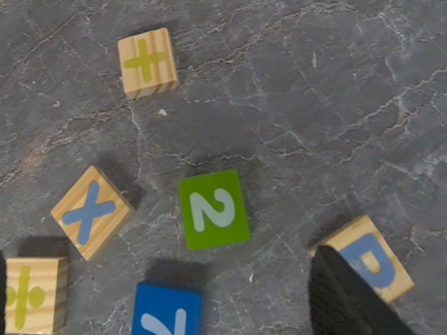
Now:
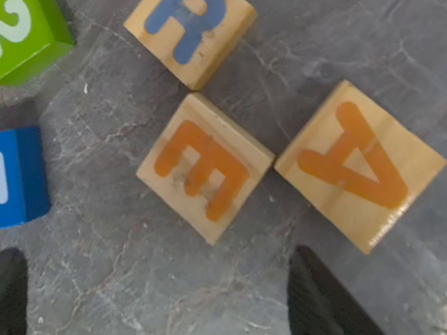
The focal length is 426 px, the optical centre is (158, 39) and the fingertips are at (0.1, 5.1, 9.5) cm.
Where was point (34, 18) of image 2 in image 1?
[237, 213]
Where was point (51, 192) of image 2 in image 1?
out of view
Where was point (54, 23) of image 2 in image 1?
[246, 220]
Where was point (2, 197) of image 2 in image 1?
out of view
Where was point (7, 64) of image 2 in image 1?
[207, 240]
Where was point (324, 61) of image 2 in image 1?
out of view
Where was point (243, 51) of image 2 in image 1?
[388, 305]
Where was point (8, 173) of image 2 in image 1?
[187, 331]
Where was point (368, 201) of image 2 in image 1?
out of view
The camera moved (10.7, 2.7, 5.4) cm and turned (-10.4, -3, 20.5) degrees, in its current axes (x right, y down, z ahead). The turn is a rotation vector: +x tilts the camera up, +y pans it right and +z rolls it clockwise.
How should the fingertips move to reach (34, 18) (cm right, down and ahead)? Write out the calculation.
In image 1: (237, 213)
Lens distortion: small
Corrected for the turn = (237, 213) rotated by (10.4, 3, -20.5) degrees = (296, 91)
Shift in x = 296 − 34 = 262 px
Pixels from centre = 296 − 158 = 138 px
Depth = (focal length × move right − pixels from centre × move ahead) / shift = (426 × 10.7 − 138 × 5.4) / 262 = (4558.2 − 745.2) / 262 = 3813 / 262 = 14.6 cm
Right of the camera = (x − centre x) × depth / focal length = (34 − 158) × 14.6 / 426 = -4.2 cm
Down from the camera = (y − centre y) × depth / focal length = (18 − 39) × 14.6 / 426 = -0.7 cm
Offset = (right, down, depth) − fingertips = (-4.2, -0.7, 14.6) − (0.1, 5.1, 9.5) = (-4.3, -5.8, 5.1) cm
Would closing now pinch that exact spot? no
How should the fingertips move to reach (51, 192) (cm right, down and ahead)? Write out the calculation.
In image 1: out of view, so can't triangulate
Depth by eye ≈ 15.5 cm
Right of the camera ≈ -3.9 cm
Down from the camera ≈ 5.2 cm
Offset = (right, down, depth) − fingertips = (-3.9, 5.2, 15.5) − (0.1, 5.1, 9.5) = (-4.0, 0.1, 6.0) cm
Would closing now pinch that exact spot? no
